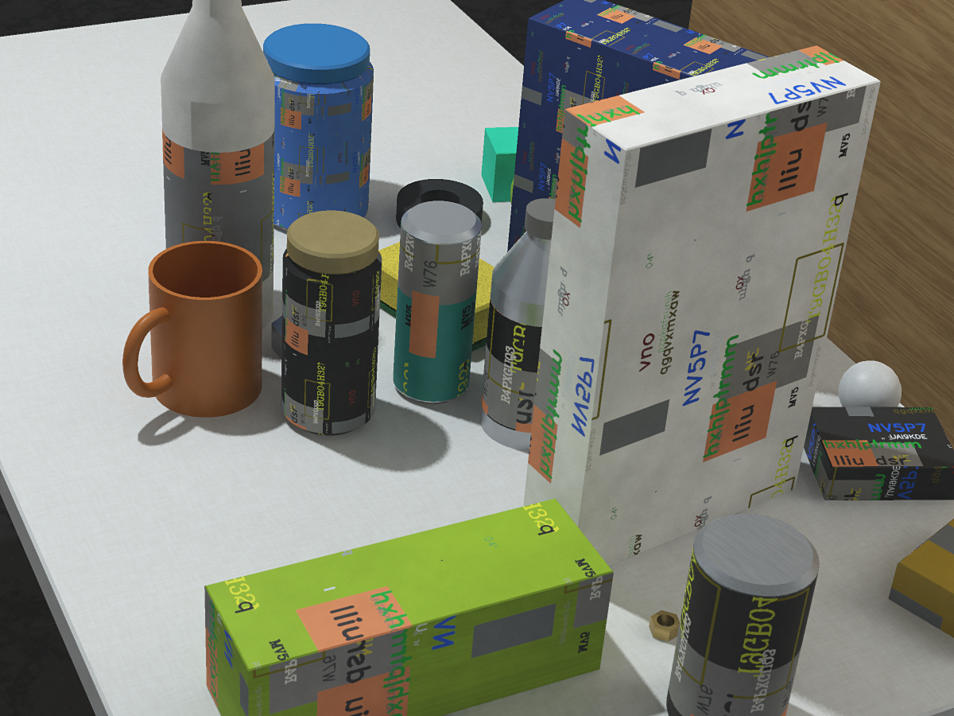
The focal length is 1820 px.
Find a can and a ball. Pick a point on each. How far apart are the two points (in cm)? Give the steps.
Can: at (436, 301), depth ≈ 119.8 cm
Ball: at (870, 386), depth ≈ 124.0 cm
Difference across the image ≈ 30.0 cm
Depth difference = 124.0 - 119.8 = 4.2 cm
Straight-line distance = √(difference across the image² + depth difference²) = √(30.0² + 4.2²) = 30.3 cm
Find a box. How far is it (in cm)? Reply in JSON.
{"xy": [880, 453], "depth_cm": 119.0}
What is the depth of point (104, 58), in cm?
166.3
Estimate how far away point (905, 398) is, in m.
1.833
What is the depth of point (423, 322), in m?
1.209
